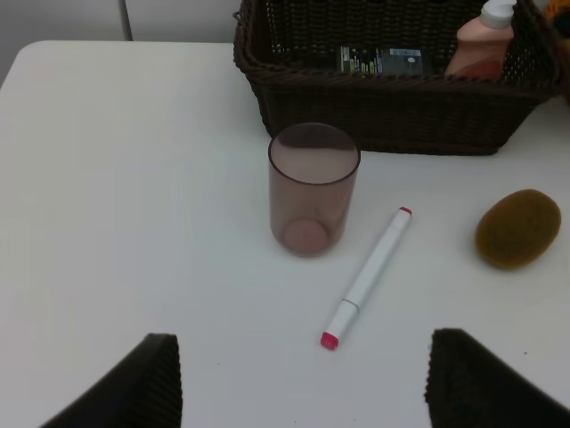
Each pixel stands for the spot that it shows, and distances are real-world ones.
what is distance between pixel column 137, row 335 and pixel column 42, row 144
Answer:
23.9 centimeters
Q: distance between pixel column 362, row 217 and pixel column 53, row 156?
Answer:
29.9 centimeters
Let me know the depth of pixel column 137, row 335.
Answer:
40.5 centimeters
From this vantage point, how far off is pixel column 220, row 226?
Answer:
47.5 centimeters
